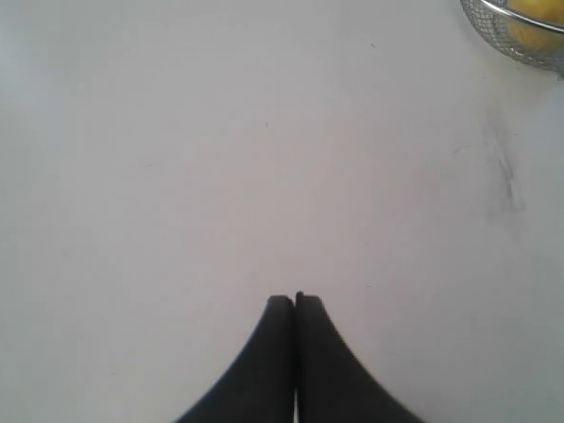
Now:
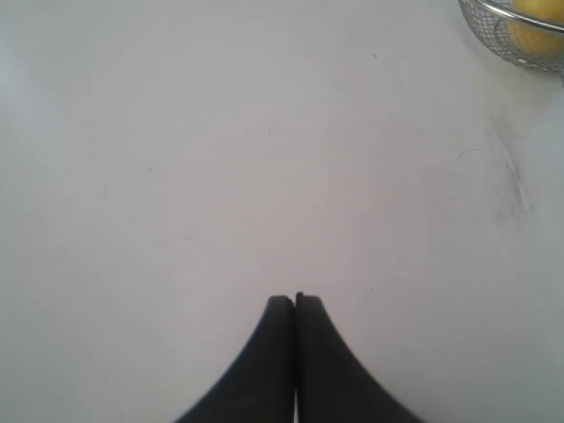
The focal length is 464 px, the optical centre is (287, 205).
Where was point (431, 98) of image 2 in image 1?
[428, 92]
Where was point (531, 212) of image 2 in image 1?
[522, 211]
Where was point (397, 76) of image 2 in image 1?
[395, 69]
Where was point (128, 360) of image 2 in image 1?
[136, 357]
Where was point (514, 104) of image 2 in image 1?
[510, 99]
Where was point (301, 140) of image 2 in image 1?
[300, 136]
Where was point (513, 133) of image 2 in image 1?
[508, 129]
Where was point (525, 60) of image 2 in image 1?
[522, 54]
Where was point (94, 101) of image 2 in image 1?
[93, 94]
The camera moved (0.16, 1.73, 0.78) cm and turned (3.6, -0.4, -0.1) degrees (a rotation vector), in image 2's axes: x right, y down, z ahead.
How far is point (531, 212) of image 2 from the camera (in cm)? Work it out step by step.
In image 1: (522, 211)
Lens distortion: small
With the camera's turn undone = (522, 211) rotated by (-3.6, 0.4, 0.1) degrees = (527, 241)
Shift in y = 241 - 212 = 29 px
Pixels from centre = 241 - 205 = 36 px
Depth = (focal length × move down - pixels from centre × move ahead) / shift = (464 × 1.73 - 36 × 0.78) / 29 = (802.72 - 28.08) / 29 = 774.64 / 29 = 26.7 cm
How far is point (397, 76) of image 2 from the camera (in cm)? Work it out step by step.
In image 1: (395, 69)
Lens distortion: small
With the camera's turn undone = (395, 69) rotated by (-3.6, 0.4, 0.1) degrees = (397, 100)
Shift in y = 100 - 76 = 24 px
Pixels from centre = 100 - 205 = -105 px
Depth = (focal length × move down - pixels from centre × move ahead) / shift = (464 × 1.73 - (-105) × 0.78) / 24 = (802.72 - (-81.9)) / 24 = 884.62 / 24 = 36.9 cm
